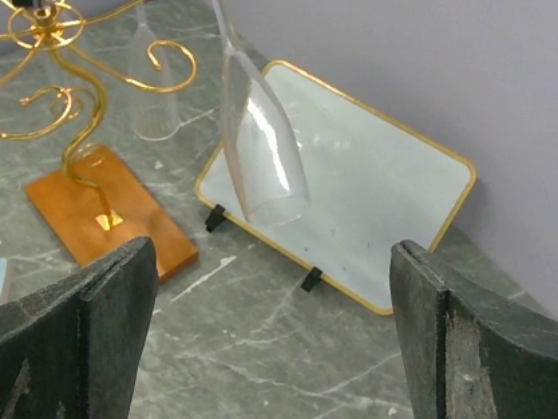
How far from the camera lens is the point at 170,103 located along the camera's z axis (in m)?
0.77

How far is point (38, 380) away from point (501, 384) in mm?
66

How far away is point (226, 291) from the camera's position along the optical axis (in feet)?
2.12

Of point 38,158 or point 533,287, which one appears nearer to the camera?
point 533,287

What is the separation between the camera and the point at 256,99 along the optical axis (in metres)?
0.36

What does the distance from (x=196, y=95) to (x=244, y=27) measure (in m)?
0.17

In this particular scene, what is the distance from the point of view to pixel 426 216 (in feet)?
2.04

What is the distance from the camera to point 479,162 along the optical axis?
643 mm

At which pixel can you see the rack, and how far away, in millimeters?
[43,28], 407 millimeters

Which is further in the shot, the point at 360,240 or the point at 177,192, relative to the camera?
the point at 177,192

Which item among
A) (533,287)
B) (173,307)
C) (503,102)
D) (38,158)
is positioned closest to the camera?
(503,102)

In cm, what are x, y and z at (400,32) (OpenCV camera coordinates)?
(15.0, -21.8, 63.6)

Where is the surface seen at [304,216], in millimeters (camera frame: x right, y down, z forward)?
(32, 8, 655)

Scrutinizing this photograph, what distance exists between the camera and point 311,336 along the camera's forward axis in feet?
2.06

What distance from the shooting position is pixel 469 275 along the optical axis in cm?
69.4

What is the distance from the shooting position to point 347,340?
2.063 ft

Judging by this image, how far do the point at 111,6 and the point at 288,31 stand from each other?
35.0 centimetres

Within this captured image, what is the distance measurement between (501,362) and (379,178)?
572mm
